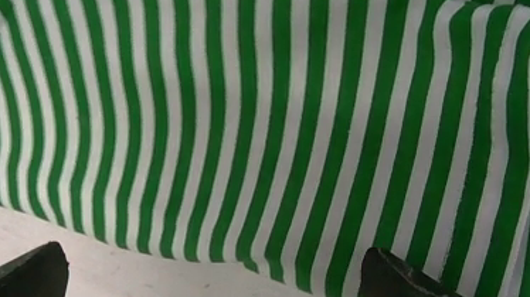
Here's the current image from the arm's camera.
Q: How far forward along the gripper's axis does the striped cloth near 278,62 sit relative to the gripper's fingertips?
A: Roughly 0.044m
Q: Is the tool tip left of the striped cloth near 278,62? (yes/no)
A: Yes
